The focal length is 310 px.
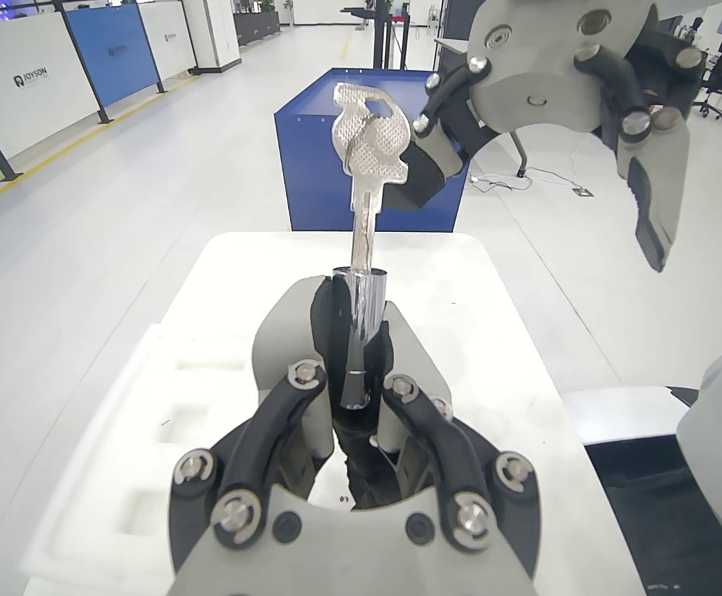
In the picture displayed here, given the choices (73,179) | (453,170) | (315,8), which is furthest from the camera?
(315,8)

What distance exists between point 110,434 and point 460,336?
0.476m

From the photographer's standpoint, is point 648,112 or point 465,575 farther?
point 648,112

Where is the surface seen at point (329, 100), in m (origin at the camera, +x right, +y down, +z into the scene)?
(-0.074, -0.466, 0.738)

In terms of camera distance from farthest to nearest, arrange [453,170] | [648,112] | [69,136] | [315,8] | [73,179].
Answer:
[315,8] → [69,136] → [73,179] → [453,170] → [648,112]

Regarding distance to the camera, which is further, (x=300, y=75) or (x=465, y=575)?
(x=300, y=75)

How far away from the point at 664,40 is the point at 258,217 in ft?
6.493

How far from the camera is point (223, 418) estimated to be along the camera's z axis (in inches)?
13.93

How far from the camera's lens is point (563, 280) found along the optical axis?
155.9 centimetres

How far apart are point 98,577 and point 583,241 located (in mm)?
2284

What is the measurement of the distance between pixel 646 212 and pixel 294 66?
21.899 ft

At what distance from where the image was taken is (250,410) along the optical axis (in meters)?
0.362

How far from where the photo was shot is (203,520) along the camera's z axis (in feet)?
0.197

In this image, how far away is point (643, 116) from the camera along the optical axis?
0.106 m

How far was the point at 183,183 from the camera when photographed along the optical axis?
87.49 inches

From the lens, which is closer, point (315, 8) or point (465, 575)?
point (465, 575)

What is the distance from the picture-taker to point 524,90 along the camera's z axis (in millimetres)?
138

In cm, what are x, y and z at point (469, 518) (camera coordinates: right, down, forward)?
(2.1, 4.2, 5.7)

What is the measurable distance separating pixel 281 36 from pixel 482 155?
20.866ft

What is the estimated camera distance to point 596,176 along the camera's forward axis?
2479 mm

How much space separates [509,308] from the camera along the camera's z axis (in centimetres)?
53.6

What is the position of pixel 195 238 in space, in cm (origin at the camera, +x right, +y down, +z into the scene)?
(-92.8, -33.4, 172.9)

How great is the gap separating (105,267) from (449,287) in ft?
5.773
